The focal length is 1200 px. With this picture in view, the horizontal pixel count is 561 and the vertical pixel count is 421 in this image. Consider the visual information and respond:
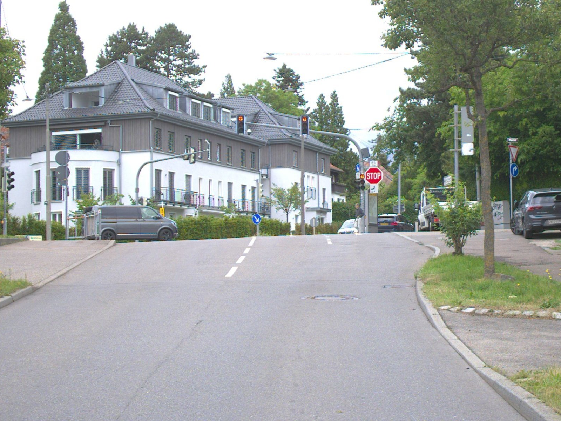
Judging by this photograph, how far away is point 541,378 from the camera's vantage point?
9.33 m

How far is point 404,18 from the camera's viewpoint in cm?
1700

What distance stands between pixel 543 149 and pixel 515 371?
43248 mm

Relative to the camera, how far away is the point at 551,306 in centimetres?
1475

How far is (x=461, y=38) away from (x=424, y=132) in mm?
52128

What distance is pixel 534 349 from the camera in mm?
11691

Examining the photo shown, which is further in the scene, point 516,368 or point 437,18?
point 437,18

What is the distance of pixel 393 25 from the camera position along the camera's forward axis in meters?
19.5

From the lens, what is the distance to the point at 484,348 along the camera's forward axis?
38.5 ft

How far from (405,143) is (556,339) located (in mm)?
60059

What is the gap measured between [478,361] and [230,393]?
8.88 ft

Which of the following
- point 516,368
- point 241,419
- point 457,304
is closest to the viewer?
point 241,419

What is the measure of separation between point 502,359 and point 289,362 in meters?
1.96

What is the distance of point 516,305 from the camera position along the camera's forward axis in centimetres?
1463

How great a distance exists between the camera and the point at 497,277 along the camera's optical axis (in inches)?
727

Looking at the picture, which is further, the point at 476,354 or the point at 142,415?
the point at 476,354

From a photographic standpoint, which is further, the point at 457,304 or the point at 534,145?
the point at 534,145

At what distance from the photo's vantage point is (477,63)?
690 inches

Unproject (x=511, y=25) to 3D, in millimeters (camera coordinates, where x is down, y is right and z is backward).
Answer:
(-2551, 3212, -16638)

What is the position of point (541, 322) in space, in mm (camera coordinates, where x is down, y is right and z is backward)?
(1297, 3031, -13922)

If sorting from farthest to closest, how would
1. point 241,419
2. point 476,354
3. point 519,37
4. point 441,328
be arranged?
point 519,37 → point 441,328 → point 476,354 → point 241,419

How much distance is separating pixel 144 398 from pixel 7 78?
9997mm

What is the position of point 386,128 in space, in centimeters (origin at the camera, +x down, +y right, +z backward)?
(-485, 634, -7188)
